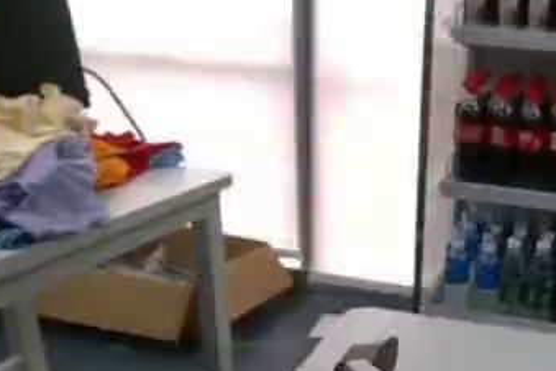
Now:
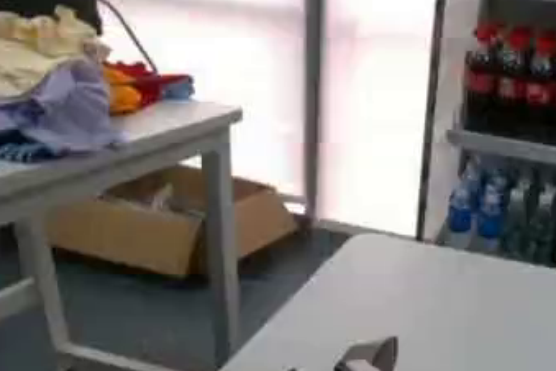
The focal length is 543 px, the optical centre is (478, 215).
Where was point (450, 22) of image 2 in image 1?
[438, 75]
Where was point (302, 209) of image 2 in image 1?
[298, 263]
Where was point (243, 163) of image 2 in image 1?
[236, 222]
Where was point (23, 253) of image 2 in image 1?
[10, 333]
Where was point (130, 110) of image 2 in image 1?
[117, 183]
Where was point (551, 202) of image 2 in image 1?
[549, 248]
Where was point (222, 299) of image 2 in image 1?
[216, 369]
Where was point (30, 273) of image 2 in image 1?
[17, 351]
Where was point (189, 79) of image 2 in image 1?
[177, 146]
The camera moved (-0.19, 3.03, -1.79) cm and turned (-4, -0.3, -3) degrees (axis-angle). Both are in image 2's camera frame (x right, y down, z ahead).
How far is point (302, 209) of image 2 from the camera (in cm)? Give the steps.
Match in image 1: (298, 263)
Lens distortion: small
Corrected for the turn = (298, 263) rotated by (4, 0.3, 3) degrees = (300, 216)
Parallax in y = 216 - 209 = 7 px, too small to triangulate
Depth: about 219.4 cm
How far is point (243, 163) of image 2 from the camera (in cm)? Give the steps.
Match in image 1: (236, 222)
Lens distortion: small
Corrected for the turn = (236, 222) rotated by (4, 0.3, 3) degrees = (240, 171)
Parallax in y = 171 - 163 = 8 px, too small to triangulate
Depth: about 220.9 cm
